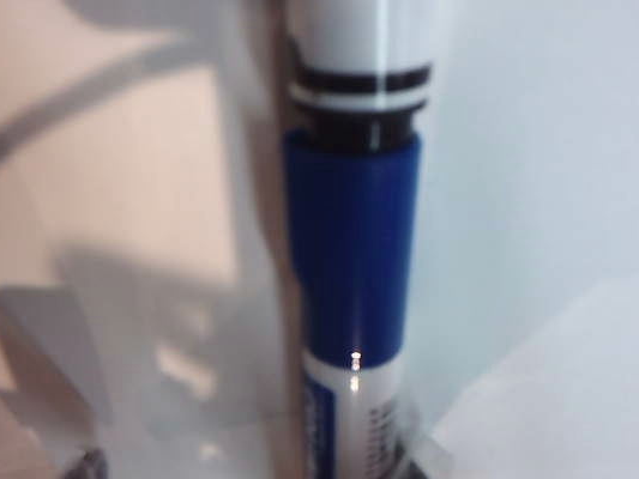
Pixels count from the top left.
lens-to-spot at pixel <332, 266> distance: 0.07 meters
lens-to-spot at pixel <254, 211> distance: 0.08 meters
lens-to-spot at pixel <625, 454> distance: 0.10 meters
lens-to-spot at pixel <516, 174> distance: 0.08 meters
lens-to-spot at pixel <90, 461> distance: 0.09 meters
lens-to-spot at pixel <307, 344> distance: 0.08 meters
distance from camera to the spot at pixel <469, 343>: 0.09 meters
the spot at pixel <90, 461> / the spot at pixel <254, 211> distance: 0.05 meters
